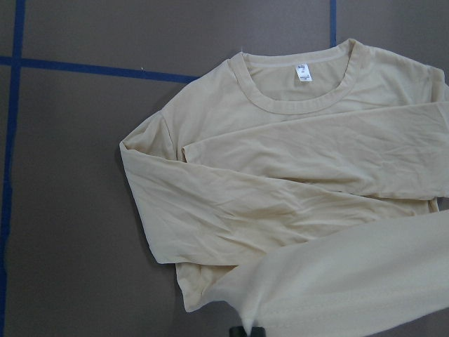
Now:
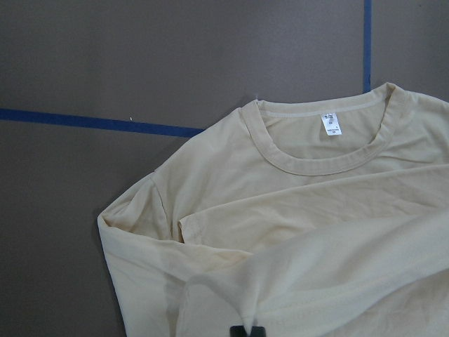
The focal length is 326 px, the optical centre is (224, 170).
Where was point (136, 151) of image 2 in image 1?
[147, 93]
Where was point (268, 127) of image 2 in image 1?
[252, 75]
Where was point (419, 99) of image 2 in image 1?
[377, 52]
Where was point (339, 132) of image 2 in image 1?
[310, 79]
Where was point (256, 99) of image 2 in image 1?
[241, 51]
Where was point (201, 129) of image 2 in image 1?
[198, 76]
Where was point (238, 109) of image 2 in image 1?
[227, 60]
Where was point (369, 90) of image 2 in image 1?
[335, 45]
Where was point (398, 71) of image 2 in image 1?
[359, 30]
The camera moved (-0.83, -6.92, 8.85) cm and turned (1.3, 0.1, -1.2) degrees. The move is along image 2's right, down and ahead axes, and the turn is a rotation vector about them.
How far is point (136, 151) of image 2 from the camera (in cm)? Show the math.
Match in image 1: (147, 93)
Lens distortion: small
Corrected for the turn = (147, 93) rotated by (-1.3, -0.1, 1.2) degrees = (148, 99)
Shift in y = 99 - 151 = -52 px
Pixels from centre = 99 - 170 = -71 px
Depth = (focal length · move down - pixels from centre · move ahead) / shift = (326 · (-6.92) - (-71) · 8.85) / (-52) = (-2255.92 - (-628.35)) / (-52) = -1627.57 / (-52) = 31.3 cm
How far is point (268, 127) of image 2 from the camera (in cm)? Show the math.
Match in image 1: (252, 75)
Lens distortion: small
Corrected for the turn = (252, 75) rotated by (-1.3, -0.1, 1.2) degrees = (253, 84)
Shift in y = 84 - 127 = -43 px
Pixels from centre = 84 - 170 = -86 px
Depth = (focal length · move down - pixels from centre · move ahead) / shift = (326 · (-6.92) - (-86) · 8.85) / (-43) = (-2255.92 - (-761.1)) / (-43) = -1494.82 / (-43) = 34.8 cm
